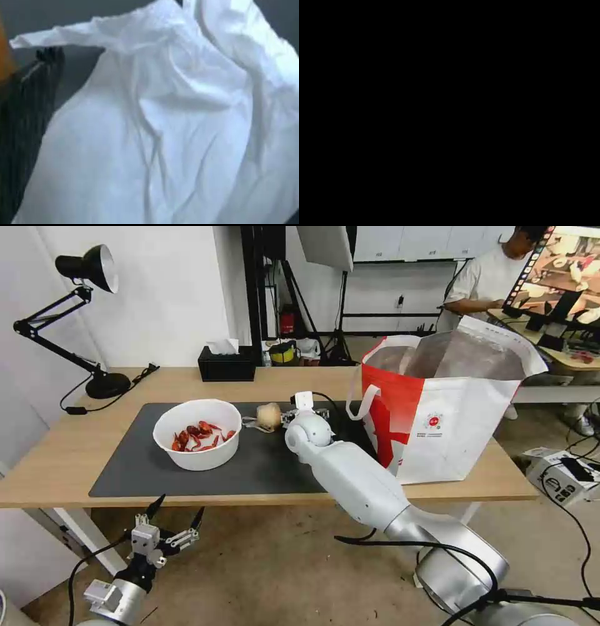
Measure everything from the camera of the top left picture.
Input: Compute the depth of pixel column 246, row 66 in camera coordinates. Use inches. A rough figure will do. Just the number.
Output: 4
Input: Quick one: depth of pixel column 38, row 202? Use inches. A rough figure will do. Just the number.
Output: 5
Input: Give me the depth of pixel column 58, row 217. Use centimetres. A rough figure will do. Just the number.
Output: 12
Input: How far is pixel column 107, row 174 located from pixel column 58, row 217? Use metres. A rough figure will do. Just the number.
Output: 0.02
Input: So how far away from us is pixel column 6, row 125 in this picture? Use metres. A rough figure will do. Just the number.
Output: 0.09
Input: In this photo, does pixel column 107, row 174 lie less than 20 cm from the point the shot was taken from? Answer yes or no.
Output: Yes.
